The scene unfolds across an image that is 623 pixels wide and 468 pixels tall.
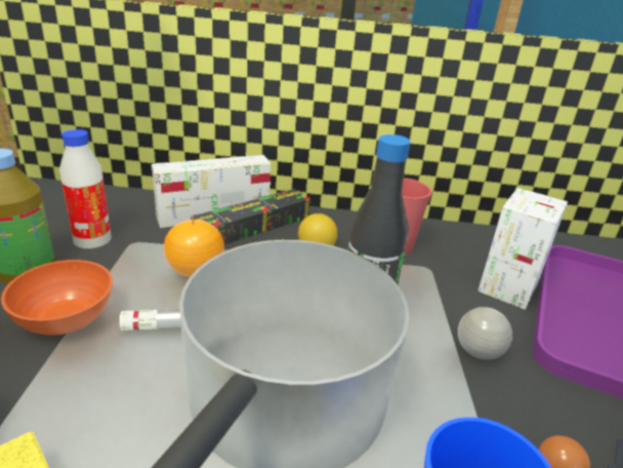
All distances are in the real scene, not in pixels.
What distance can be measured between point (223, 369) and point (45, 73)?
0.774 meters

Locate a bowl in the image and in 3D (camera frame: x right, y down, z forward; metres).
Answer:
[57,297], at (-0.300, 0.074, 0.576)

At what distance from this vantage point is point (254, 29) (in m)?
0.815

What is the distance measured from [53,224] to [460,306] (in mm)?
599

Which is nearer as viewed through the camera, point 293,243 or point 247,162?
point 293,243

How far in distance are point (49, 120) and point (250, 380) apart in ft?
2.623

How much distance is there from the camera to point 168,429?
44.1 centimetres

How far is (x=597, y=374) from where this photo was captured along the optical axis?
1.695 ft

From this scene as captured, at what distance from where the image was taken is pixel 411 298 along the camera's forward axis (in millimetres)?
640

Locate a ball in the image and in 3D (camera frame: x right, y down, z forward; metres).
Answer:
(566, 457), at (0.209, 0.183, 0.406)

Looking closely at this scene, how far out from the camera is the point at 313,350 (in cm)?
53.7

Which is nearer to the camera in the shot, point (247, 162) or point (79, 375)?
point (79, 375)

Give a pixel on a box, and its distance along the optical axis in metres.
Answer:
[521,246], 0.608 metres

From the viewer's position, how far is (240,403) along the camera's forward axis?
331 mm

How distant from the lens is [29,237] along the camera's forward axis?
58.2cm

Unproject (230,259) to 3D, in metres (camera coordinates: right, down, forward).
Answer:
(-0.083, 0.025, 0.495)

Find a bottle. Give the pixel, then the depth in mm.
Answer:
(12, 218), 560 mm

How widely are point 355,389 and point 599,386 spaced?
1.036 ft

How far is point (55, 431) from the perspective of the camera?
0.430 metres

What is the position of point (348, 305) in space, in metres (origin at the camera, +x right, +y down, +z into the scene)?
(0.040, 0.077, 0.531)

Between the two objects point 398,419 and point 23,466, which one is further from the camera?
point 398,419
